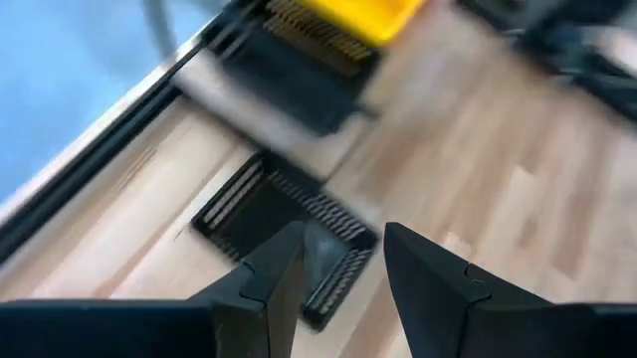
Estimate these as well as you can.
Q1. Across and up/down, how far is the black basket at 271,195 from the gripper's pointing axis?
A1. left: 6.7 cm / down: 8.4 cm

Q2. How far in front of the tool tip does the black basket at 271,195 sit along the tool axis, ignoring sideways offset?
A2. 24.3 cm

